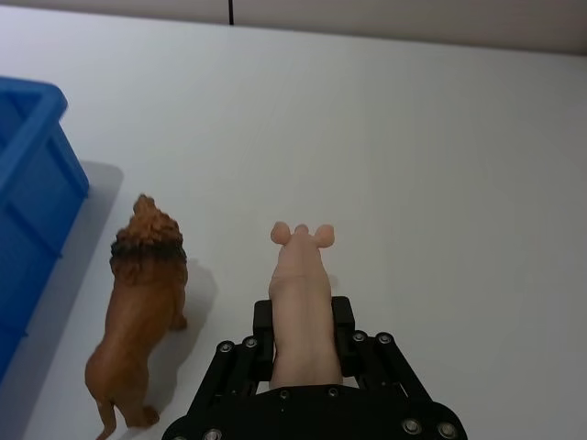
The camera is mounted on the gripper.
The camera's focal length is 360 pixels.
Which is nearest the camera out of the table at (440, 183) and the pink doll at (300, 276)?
the pink doll
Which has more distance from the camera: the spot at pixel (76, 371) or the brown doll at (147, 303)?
the spot at pixel (76, 371)
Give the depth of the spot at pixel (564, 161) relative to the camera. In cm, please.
approximately 30.3 cm
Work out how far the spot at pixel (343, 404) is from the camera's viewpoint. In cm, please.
approximately 10.6 cm
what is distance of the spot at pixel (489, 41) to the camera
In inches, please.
approximately 16.1 in
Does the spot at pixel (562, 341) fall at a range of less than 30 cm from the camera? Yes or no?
yes
